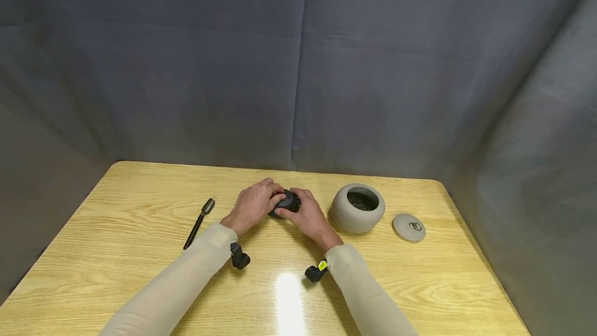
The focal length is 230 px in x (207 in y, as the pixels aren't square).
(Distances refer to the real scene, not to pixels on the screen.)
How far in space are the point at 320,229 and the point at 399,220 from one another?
0.816ft

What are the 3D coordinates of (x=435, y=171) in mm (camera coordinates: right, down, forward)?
(414, 11, 698)

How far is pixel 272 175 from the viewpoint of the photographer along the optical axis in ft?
2.332

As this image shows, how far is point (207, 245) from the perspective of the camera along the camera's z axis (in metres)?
0.385

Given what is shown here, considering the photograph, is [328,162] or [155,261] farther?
[328,162]

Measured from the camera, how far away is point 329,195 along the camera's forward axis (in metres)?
0.653

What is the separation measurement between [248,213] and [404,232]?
0.388 metres

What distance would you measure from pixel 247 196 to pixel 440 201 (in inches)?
22.17

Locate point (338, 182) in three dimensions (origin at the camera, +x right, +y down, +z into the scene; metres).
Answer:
(0.122, 0.046, 0.688)

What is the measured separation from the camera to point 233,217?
1.537 feet

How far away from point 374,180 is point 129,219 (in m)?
0.652

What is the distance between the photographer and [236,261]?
442 mm

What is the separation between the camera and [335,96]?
525 millimetres

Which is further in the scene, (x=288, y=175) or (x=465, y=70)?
(x=288, y=175)

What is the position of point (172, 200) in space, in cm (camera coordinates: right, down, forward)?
(-31.5, 9.0, 59.5)

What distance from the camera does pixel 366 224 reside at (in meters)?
0.535

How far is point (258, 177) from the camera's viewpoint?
0.709 m

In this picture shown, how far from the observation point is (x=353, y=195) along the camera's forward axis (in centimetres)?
60.0

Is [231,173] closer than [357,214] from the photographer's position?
No

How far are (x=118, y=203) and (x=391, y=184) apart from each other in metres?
0.737

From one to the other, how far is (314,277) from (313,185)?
11.07 inches
